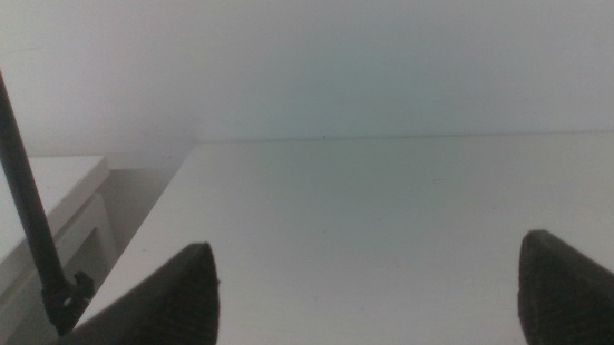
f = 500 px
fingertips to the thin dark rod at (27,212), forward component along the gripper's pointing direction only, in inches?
11.3 in
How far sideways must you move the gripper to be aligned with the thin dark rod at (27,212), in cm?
Left: 28.7 cm
